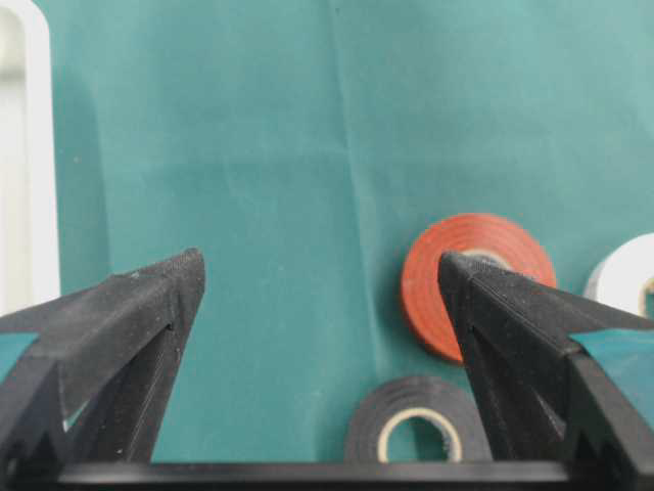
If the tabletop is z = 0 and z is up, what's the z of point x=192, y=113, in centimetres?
Roughly 0.0 cm.
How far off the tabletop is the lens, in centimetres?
Roughly 32.2 cm.
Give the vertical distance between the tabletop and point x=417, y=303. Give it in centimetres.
Roughly 1.8 cm.
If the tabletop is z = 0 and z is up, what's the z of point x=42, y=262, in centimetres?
Roughly 4.2 cm.
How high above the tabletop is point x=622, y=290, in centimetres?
Roughly 1.7 cm.
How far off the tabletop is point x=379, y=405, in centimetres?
Roughly 1.9 cm.
